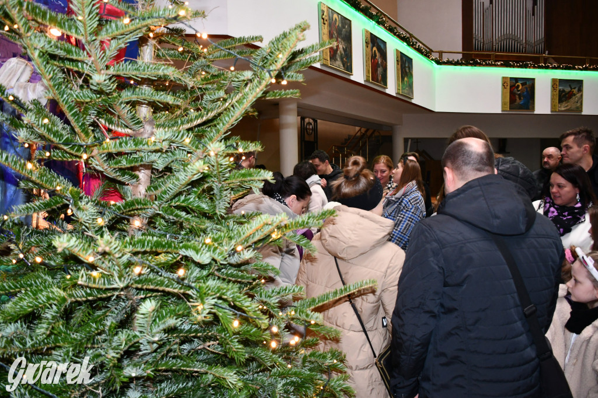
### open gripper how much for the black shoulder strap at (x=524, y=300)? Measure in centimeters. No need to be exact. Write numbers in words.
four centimetres

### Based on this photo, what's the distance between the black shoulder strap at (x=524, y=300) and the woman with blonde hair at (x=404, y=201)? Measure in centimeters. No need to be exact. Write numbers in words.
one hundred ninety-four centimetres

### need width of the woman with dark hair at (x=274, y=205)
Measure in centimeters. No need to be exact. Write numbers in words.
forty-two centimetres

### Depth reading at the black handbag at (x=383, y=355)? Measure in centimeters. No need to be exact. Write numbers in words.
two hundred fifty-eight centimetres

